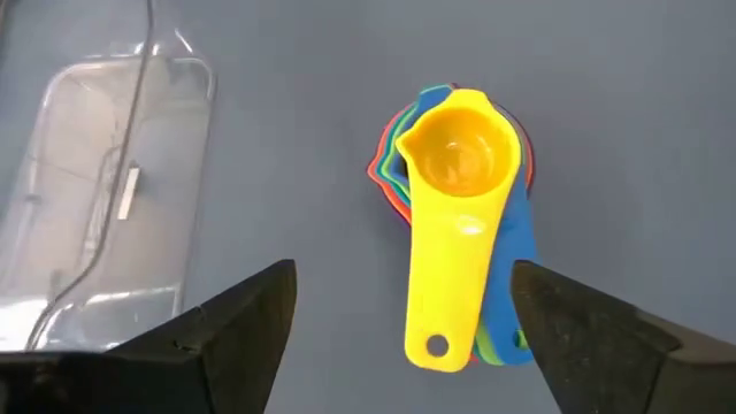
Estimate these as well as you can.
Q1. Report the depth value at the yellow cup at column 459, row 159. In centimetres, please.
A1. 20.1 cm

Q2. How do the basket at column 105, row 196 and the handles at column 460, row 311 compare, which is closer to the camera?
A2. The handles

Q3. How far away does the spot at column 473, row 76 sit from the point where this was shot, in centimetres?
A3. 27.4 cm

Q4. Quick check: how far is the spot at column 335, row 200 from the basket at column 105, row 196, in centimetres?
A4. 17.3 cm

